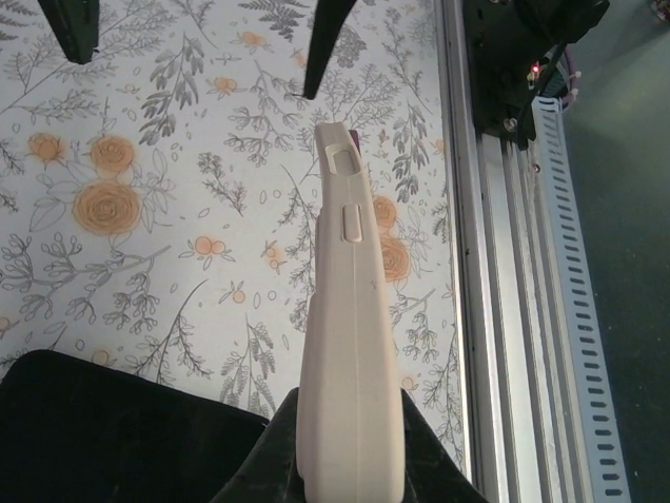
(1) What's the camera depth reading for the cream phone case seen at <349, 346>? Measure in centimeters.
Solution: 7.1
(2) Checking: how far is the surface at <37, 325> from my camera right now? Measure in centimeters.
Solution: 26.0
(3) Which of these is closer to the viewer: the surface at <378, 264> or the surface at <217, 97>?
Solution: surface at <378, 264>
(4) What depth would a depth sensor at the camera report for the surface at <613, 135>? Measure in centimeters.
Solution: 52.8
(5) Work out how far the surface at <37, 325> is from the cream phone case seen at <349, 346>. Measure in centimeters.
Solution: 25.6
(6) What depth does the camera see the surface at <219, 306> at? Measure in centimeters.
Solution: 30.1
